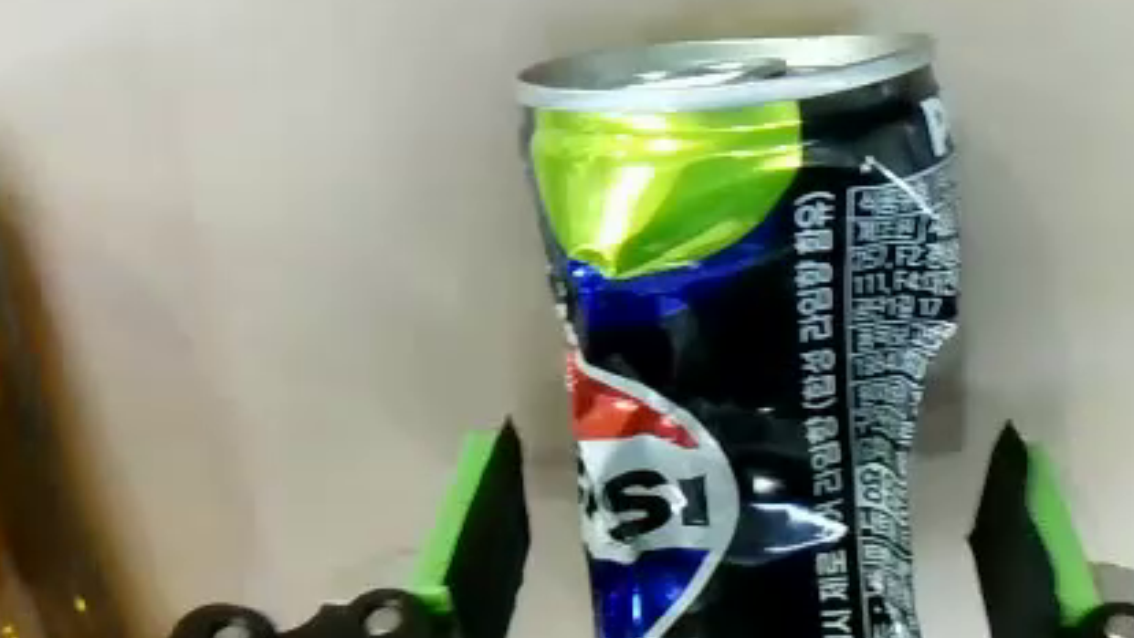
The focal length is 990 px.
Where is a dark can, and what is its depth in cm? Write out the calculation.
Location: (746, 390)
Opposite edges: (577, 440), (918, 417)
Size in the image = √((918 - 577)² + (440 - 417)²) = 342 px
Physical size ≈ 4.0 cm
Distance from the camera = focal length × physical size / size in the image = 990 × 4.0 / 342 = 11.6 cm
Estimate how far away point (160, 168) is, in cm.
14.0
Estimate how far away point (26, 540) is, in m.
0.128
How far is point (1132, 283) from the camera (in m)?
0.158
